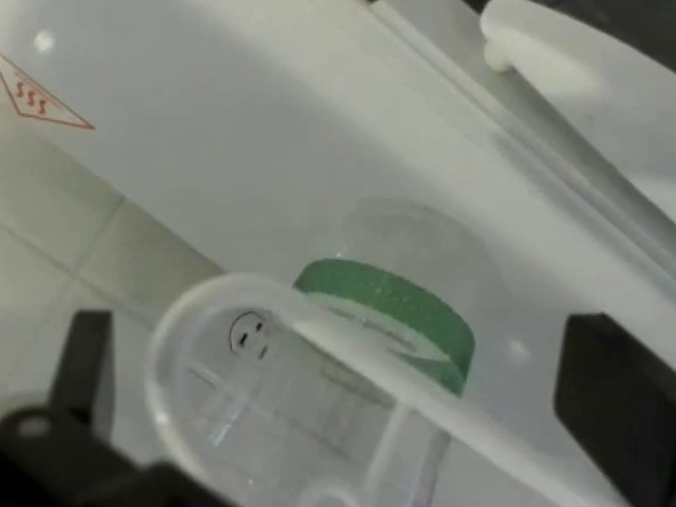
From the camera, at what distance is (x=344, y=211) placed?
0.31 m

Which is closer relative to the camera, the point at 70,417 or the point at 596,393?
the point at 70,417

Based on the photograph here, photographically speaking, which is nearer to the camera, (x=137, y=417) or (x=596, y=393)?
(x=596, y=393)

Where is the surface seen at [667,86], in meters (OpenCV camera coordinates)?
(0.077, -0.040, 0.220)

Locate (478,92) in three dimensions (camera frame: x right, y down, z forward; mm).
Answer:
(36, -42, 231)

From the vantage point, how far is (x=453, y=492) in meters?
0.56

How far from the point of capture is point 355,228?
0.980 ft

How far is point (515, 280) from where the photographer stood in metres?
0.30

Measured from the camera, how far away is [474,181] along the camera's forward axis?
262 mm

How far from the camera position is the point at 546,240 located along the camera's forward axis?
27.3 cm

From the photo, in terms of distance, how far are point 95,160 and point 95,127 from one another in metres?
0.03

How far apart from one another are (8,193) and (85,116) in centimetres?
14.7

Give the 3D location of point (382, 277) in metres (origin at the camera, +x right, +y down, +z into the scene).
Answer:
(0.013, 0.008, 0.271)

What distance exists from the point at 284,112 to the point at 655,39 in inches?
7.39

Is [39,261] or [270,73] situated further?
[39,261]

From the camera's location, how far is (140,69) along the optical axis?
0.29 m

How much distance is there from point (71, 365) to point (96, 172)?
10.67 inches

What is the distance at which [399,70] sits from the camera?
23.3 cm

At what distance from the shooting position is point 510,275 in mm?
300

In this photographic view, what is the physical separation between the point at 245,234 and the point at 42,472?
0.27 metres

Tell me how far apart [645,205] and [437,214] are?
6.5 cm

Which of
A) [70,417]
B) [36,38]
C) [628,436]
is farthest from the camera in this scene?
[36,38]

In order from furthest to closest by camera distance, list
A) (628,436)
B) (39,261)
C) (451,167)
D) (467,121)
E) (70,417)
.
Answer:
(39,261)
(451,167)
(467,121)
(628,436)
(70,417)
